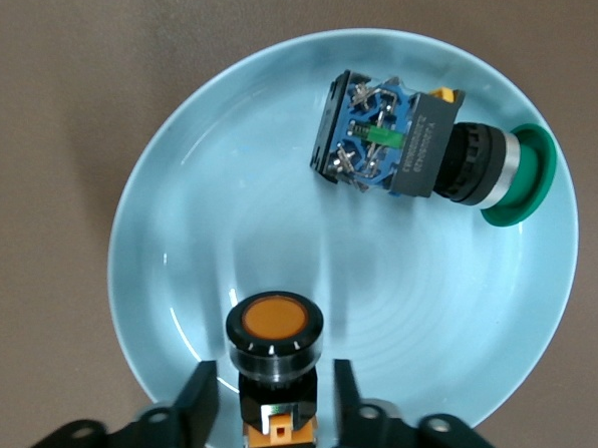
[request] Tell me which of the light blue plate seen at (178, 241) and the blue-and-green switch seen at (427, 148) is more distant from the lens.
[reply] the light blue plate
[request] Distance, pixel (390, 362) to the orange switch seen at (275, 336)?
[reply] 3.0in
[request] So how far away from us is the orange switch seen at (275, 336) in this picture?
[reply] 5.3in
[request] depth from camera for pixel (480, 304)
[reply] 7.1in
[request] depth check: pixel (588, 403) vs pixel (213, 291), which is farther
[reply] pixel (588, 403)
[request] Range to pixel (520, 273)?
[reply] 6.9in
